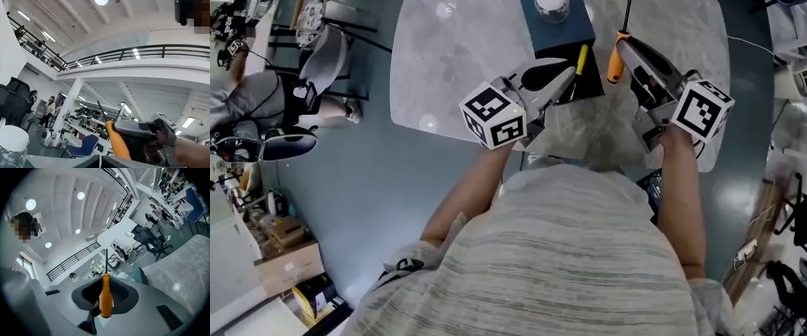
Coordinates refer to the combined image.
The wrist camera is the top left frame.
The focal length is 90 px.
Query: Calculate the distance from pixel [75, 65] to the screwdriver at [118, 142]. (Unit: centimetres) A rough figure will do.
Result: 503 centimetres
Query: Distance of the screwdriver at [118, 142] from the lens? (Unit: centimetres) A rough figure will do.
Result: 15 centimetres
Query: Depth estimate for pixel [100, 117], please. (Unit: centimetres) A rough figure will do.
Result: 239 centimetres
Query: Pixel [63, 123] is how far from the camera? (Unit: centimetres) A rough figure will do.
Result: 281 centimetres
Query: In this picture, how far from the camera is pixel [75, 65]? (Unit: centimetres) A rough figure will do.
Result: 481 centimetres
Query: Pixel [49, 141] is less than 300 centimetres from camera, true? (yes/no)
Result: yes
